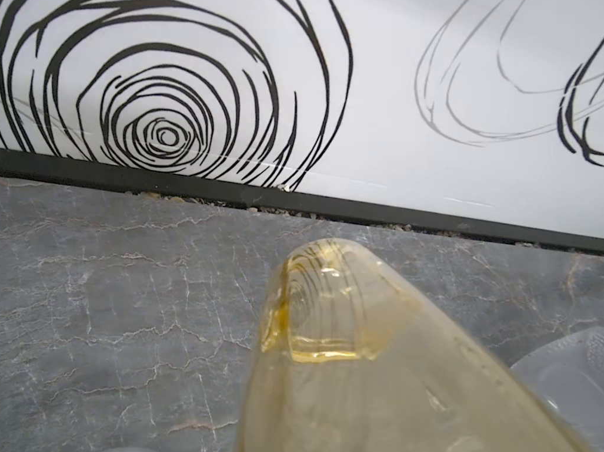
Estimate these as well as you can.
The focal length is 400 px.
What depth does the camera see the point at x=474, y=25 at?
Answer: 32.0 centimeters
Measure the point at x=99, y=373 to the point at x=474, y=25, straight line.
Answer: 35.1 centimeters
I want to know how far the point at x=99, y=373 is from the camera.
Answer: 24.4 centimeters
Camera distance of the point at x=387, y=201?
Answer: 48.2 centimeters
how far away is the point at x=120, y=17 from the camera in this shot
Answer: 25.6 centimeters
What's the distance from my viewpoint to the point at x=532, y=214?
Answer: 56.3 centimeters
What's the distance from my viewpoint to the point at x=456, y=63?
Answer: 34.5 centimeters
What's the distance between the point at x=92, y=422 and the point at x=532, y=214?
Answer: 55.2 centimeters
